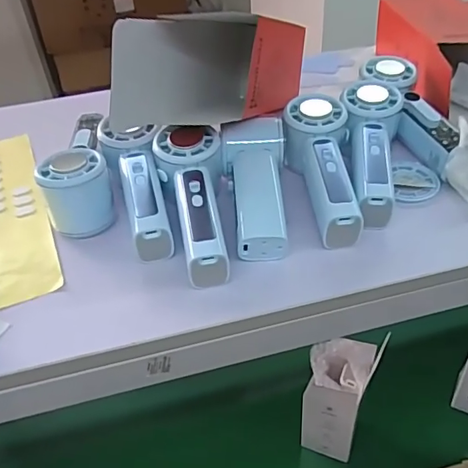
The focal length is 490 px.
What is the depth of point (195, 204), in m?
0.381
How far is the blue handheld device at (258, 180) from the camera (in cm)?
42.6
